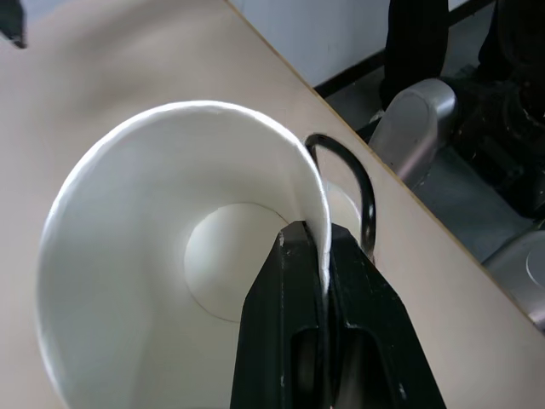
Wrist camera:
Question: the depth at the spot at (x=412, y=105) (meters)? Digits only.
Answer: 0.407

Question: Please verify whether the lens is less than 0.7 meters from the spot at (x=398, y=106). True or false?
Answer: true

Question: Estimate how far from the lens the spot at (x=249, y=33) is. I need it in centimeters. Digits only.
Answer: 37.7

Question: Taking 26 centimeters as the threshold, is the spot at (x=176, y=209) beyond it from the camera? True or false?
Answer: false

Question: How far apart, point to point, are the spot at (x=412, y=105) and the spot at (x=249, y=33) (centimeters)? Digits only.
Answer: 21.2

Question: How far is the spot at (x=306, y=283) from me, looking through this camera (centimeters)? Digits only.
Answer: 6.4

